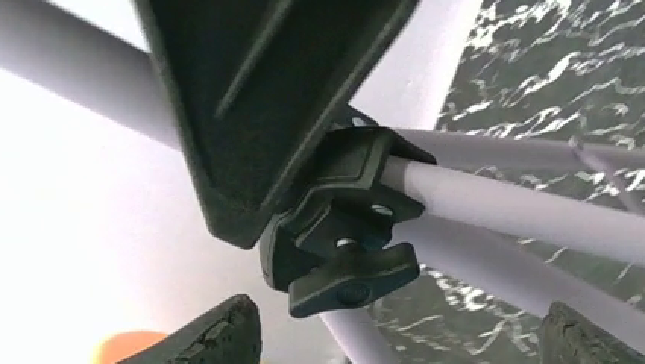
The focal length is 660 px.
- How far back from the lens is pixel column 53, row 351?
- roughly 603 mm
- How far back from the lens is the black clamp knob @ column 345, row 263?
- roughly 172 mm
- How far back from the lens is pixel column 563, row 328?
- roughly 118 mm
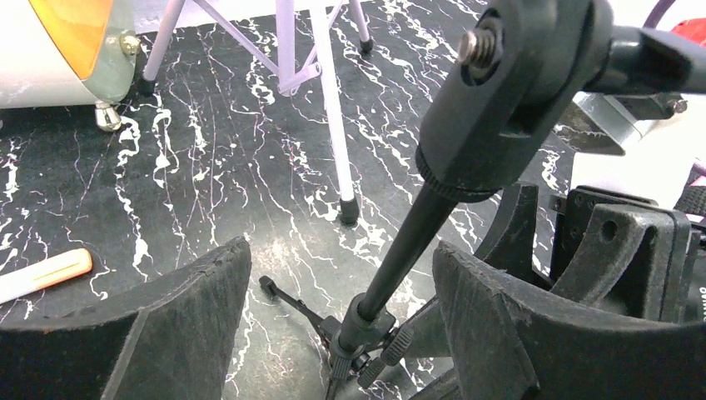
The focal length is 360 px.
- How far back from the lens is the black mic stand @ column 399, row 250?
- roughly 116 mm
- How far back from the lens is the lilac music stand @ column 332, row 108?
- roughly 326 mm
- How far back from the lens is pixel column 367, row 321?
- roughly 174 mm
